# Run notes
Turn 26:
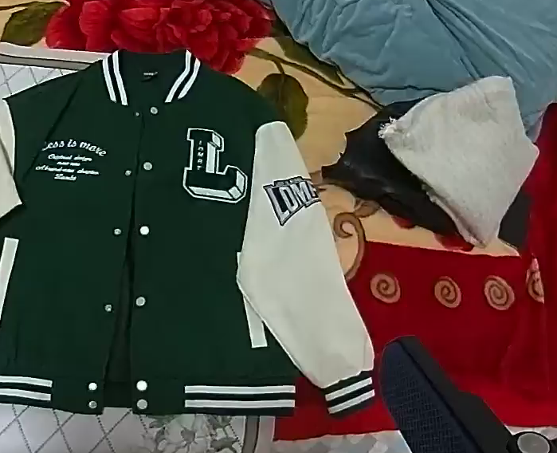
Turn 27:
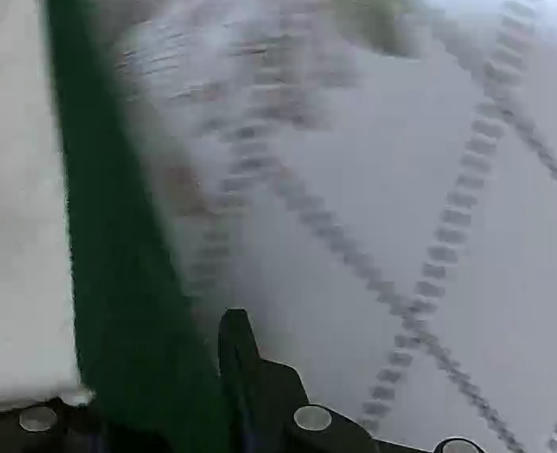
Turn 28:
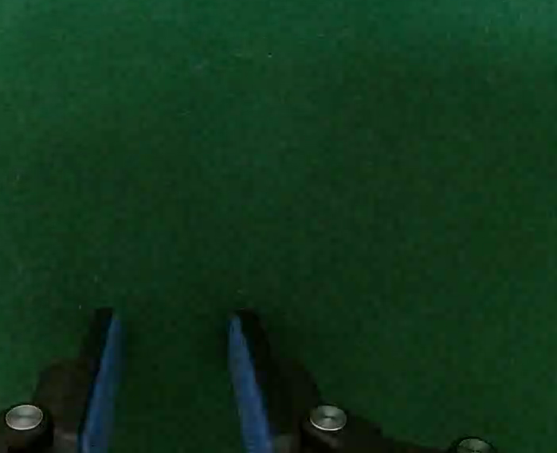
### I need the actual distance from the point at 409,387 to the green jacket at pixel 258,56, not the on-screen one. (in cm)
About 10.3cm.

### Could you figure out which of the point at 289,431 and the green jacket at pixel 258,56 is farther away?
The green jacket at pixel 258,56.

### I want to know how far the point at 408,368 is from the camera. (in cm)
About 12.9cm.

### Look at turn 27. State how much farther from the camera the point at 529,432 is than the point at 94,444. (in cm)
About 3.7cm.

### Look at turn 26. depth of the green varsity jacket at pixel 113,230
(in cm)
About 77.4cm.

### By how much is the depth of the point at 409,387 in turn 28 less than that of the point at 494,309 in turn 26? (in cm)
78.7cm.

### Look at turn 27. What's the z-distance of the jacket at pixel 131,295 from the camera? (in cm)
About 9.9cm.

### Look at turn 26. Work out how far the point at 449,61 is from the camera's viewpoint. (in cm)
About 97.5cm.

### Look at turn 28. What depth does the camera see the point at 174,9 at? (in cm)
About 13.5cm.

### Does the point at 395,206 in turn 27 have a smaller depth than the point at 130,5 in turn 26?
Yes.

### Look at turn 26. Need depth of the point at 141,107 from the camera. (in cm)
About 88.7cm.

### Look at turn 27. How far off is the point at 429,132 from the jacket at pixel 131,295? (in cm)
About 8.0cm.

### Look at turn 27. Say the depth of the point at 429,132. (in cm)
About 11.5cm.

